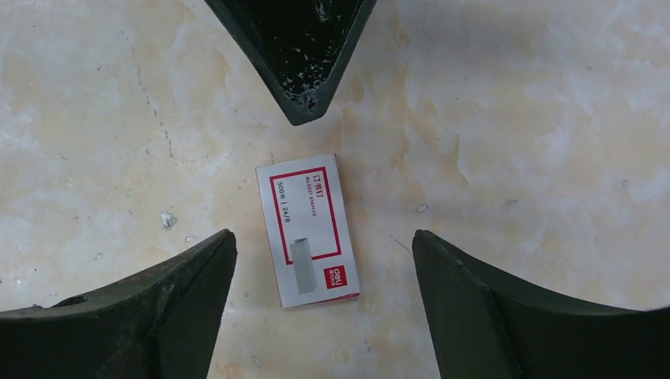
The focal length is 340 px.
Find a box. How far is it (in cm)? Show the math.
Position in the image: (299, 183)
Edges: (294, 161), (321, 301)
Size in the image = √((321 - 294)² + (301 - 161)²) = 143 px
True size ≈ 6.8 cm
Distance from the camera = focal length × true size / size in the image = 340 × 6.8 / 143 = 16.2 cm
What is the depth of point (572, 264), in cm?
17.8
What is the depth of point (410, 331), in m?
0.176
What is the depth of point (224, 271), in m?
0.135
